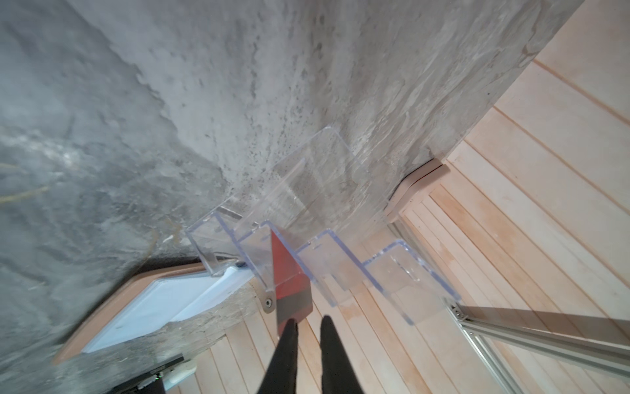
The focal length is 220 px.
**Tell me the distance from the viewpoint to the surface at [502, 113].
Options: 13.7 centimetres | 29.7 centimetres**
29.7 centimetres

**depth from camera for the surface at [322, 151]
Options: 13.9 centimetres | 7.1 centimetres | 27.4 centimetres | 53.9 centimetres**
13.9 centimetres

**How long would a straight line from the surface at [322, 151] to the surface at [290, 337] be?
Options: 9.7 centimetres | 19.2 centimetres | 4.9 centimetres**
9.7 centimetres

